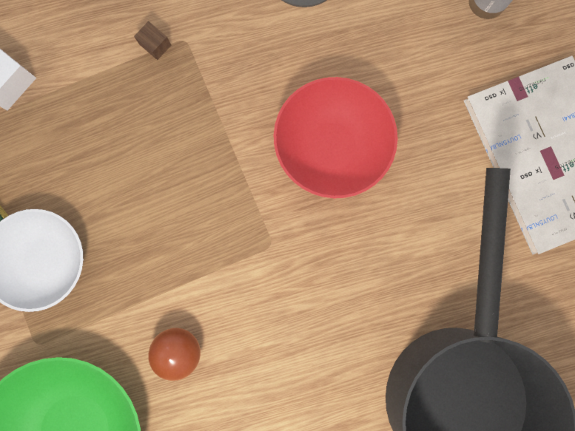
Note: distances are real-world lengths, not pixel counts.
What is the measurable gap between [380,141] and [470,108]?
124 millimetres

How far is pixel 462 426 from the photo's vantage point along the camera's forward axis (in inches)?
22.18

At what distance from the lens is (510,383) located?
569mm

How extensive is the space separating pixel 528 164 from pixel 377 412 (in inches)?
13.50

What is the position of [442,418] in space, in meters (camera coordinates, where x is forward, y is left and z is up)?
(0.564, -0.178, -0.234)

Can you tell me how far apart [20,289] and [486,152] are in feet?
1.895

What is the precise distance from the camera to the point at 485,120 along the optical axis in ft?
1.937

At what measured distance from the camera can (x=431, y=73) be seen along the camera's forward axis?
0.611 metres

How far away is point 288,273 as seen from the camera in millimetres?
585

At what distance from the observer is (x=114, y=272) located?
1.917ft

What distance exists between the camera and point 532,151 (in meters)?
0.587

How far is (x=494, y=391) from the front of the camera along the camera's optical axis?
22.35 inches

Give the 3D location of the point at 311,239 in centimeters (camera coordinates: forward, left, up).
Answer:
(58.9, -2.8, -2.8)

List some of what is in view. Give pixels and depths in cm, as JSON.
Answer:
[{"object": "bowl", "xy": [335, 137], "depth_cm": 59.8}, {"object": "block", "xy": [152, 40], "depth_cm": 59.0}, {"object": "ball", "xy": [174, 354], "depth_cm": 52.0}]

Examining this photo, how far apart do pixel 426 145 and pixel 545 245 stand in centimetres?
18.1
